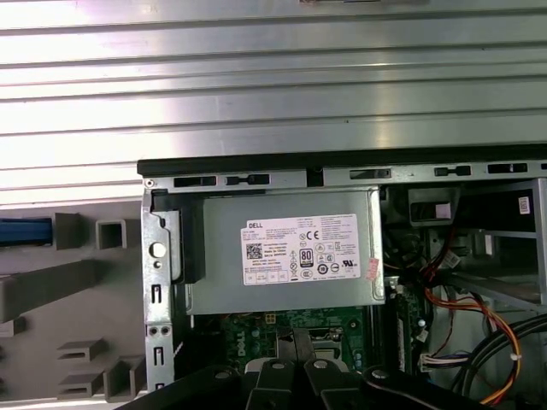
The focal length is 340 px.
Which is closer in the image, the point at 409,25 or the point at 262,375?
the point at 262,375

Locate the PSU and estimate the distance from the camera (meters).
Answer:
(287, 255), 0.223 meters

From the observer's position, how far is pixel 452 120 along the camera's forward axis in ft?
1.283

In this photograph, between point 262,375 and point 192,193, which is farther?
point 192,193

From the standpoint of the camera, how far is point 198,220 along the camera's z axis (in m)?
0.218

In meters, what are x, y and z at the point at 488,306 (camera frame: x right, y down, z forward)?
(0.219, 0.099, 0.341)

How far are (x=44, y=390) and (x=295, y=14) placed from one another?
0.506 meters

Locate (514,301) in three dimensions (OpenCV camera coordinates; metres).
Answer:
(0.181, 0.069, 0.252)

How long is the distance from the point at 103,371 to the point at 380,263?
12.80 inches

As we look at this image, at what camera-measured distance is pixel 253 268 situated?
222 mm

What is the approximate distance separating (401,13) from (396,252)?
28.0 cm

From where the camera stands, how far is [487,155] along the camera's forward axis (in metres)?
0.218

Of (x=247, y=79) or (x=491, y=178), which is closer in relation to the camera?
(x=491, y=178)

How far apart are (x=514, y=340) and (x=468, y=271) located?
0.086m

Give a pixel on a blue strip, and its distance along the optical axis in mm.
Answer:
(26, 231), 302 mm

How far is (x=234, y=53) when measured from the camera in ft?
1.275

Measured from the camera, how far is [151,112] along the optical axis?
15.11 inches

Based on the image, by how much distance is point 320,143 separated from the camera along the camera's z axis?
15.24 inches

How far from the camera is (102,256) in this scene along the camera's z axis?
1.220 ft
